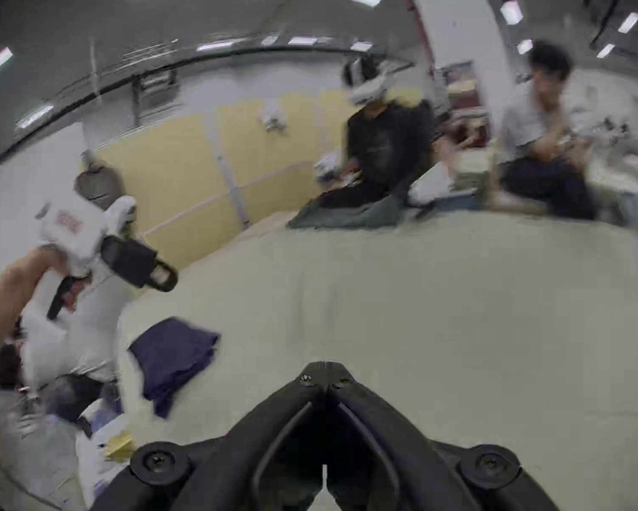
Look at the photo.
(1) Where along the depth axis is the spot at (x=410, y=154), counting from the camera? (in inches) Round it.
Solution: 40 inches
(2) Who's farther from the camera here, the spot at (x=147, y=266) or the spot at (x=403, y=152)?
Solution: The spot at (x=403, y=152)
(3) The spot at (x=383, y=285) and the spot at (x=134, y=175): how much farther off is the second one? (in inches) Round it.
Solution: 24 inches
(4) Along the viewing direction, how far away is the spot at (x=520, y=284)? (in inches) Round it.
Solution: 16 inches
